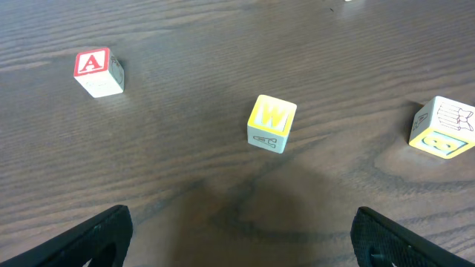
Jaw opening for the block at (269, 123)? Roughly is fine.
Answer: 1 inch or so.
